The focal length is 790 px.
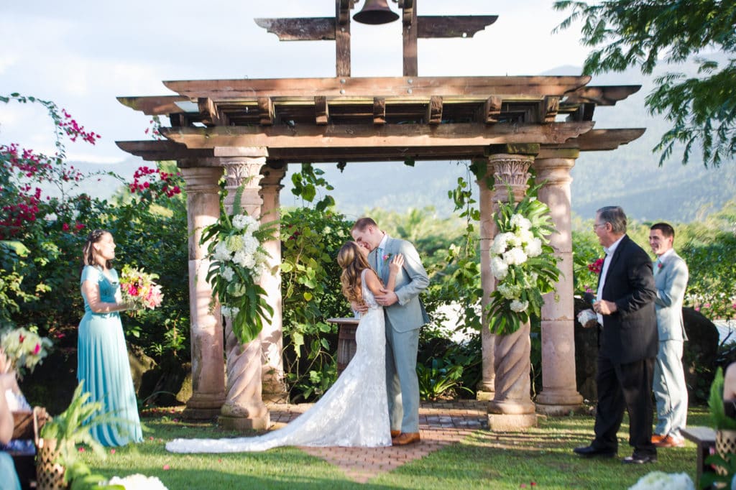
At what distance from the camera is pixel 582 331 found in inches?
377

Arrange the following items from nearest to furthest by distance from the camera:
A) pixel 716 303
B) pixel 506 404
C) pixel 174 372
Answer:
pixel 506 404
pixel 174 372
pixel 716 303

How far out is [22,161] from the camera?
32.6ft

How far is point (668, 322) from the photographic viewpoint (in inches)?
263

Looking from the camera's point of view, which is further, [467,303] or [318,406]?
[467,303]

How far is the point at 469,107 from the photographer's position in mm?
7969

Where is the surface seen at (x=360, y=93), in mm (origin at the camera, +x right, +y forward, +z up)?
(-70, 7367, 1410)

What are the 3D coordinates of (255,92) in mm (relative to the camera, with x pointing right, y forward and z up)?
(-1052, 7426, 1428)

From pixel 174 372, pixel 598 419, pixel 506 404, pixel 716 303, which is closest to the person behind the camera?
pixel 598 419

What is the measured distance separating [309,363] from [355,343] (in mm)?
1402

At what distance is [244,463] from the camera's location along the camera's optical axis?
6387 mm

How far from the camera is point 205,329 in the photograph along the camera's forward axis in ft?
28.2

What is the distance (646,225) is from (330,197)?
25996 mm

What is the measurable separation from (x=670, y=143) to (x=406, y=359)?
564cm

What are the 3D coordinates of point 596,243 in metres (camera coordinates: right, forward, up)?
(5.39, 18.75, 0.04)

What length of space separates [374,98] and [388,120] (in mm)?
1541

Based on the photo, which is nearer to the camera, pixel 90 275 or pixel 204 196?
pixel 90 275

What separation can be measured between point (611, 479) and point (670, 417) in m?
1.30

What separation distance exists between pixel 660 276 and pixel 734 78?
376 cm

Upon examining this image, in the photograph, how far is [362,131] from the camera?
779cm

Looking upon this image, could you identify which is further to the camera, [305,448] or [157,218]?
[157,218]

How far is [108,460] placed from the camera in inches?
254

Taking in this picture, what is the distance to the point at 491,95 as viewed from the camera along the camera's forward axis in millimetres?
7402
